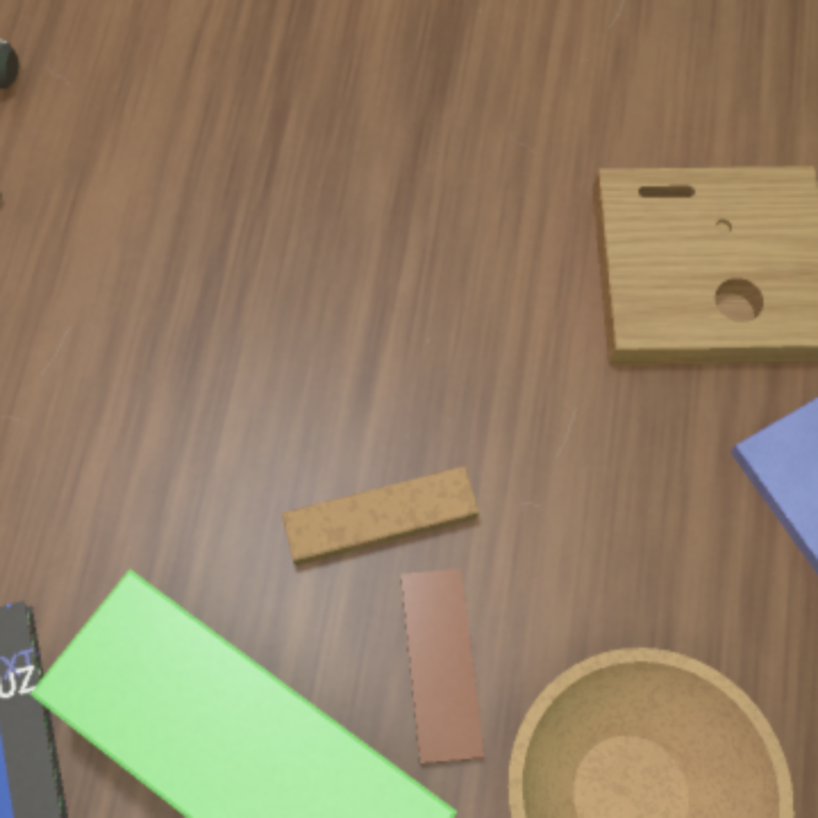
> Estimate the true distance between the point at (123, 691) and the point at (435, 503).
13.8cm
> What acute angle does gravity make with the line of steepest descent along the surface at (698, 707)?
33 degrees
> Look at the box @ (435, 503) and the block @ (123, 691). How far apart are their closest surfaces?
4.1cm
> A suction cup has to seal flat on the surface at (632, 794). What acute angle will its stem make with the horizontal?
90 degrees
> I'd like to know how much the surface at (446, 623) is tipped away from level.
0 degrees
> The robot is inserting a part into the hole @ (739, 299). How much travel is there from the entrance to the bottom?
1.4cm
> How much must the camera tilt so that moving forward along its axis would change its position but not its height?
69 degrees
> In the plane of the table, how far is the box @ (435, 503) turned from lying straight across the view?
15 degrees
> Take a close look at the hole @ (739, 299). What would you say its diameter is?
2.0cm
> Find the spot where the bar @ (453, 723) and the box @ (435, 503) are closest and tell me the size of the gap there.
1.5cm
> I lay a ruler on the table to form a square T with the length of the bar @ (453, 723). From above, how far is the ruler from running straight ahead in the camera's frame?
84 degrees
